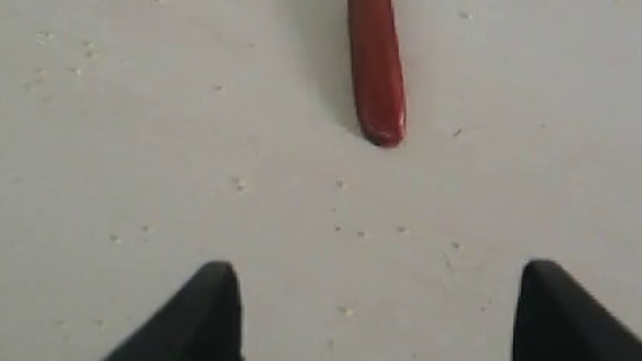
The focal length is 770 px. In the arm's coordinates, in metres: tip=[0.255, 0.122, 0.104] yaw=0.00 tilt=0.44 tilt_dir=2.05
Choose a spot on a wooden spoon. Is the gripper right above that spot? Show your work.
Wooden spoon: at (377, 74)
Where the gripper would land: (452, 231)
Offset right in the picture ≈ -0.022 m
Offset up in the picture ≈ 0.047 m
Picture right, in the arm's axes = (cos(yaw), sin(yaw)) = (cos(0.00), sin(0.00)) = (1.000, 0.000)
Picture up, in the arm's axes = (-sin(yaw), cos(yaw)) = (0.000, 1.000)
Move = offset right × picture right + offset up × picture up = -0.022 × (1.000, 0.000) + 0.047 × (0.000, 1.000) = (-0.022, 0.047) m
Goal = tip + move = (0.255, 0.122) + (-0.022, 0.047) = (0.233, 0.169) m
Length of the move = √((-0.022)² + 0.047²) = 0.052 m
Lined up (within 0.02 m)? 0.052 ≥ 0.02, so no
